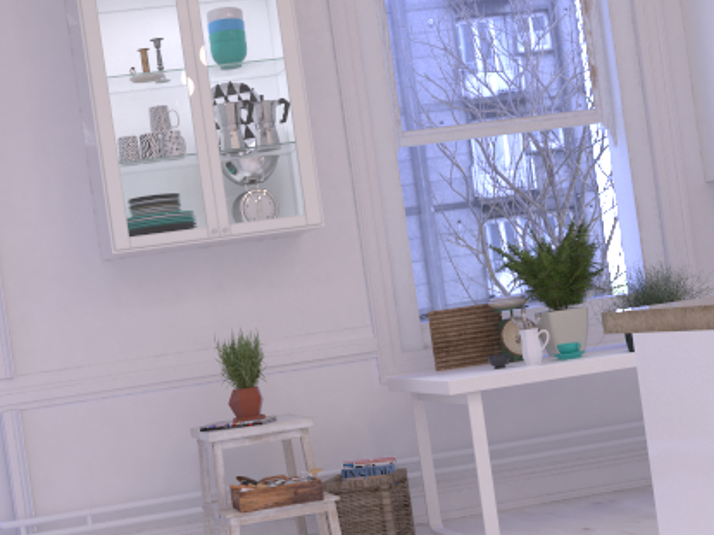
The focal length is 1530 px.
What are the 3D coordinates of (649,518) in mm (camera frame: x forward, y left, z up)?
(5672, -1064, -920)

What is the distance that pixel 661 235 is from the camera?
671 centimetres

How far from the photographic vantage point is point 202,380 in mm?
6097

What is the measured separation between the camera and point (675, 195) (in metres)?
6.69

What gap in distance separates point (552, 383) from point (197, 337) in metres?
1.53

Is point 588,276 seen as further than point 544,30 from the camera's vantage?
No

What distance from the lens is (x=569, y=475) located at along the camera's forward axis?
6.49 m

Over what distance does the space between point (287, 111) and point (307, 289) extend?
0.79 metres

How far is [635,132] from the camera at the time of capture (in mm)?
6712

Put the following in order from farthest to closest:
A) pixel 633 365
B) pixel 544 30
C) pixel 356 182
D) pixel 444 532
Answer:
pixel 544 30 → pixel 356 182 → pixel 444 532 → pixel 633 365

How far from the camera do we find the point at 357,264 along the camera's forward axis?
6.31m

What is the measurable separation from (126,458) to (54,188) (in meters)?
1.11

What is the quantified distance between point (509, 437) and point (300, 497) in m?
1.36

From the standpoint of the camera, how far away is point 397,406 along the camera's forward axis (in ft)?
20.7

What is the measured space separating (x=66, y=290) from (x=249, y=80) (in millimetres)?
1099

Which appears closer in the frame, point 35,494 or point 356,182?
point 35,494

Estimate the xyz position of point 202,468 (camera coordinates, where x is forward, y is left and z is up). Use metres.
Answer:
(5.85, 0.60, -0.78)

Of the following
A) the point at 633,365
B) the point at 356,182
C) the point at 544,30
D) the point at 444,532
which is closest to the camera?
the point at 633,365

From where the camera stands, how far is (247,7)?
230 inches

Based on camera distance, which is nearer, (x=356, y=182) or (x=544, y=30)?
(x=356, y=182)

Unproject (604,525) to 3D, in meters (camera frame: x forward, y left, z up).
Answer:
(5.64, -0.90, -0.94)

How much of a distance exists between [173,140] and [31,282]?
82cm

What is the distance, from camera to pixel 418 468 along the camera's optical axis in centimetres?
633
